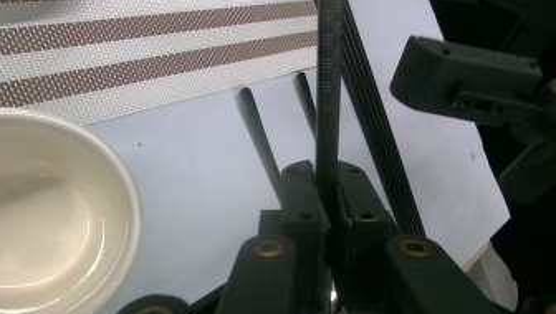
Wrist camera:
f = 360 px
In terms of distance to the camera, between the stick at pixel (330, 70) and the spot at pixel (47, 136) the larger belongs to the spot at pixel (47, 136).
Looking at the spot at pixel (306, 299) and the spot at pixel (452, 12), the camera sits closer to the spot at pixel (306, 299).
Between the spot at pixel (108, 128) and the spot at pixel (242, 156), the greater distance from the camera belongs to the spot at pixel (242, 156).
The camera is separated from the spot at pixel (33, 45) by 6.4 in.
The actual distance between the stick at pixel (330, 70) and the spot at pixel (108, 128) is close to 5.0 in.
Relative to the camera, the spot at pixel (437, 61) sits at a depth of 4.2 in.
